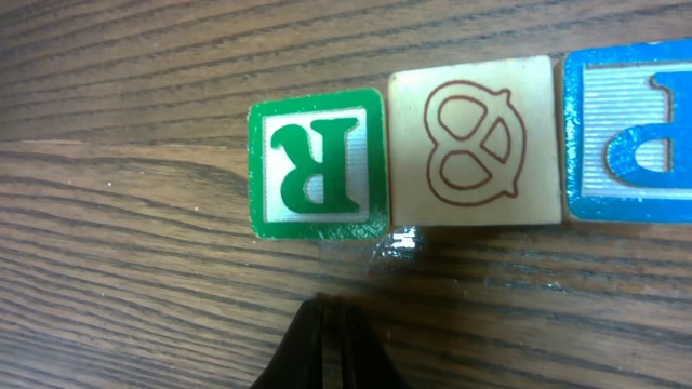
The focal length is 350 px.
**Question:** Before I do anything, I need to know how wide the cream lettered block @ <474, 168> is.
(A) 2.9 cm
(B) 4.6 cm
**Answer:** A

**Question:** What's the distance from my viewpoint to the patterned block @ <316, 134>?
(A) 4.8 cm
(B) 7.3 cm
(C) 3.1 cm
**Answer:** B

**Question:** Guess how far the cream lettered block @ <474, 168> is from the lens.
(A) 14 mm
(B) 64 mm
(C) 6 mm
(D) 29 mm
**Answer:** B

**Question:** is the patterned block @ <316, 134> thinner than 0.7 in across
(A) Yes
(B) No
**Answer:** B

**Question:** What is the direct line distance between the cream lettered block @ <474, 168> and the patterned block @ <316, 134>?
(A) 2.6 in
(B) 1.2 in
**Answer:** B

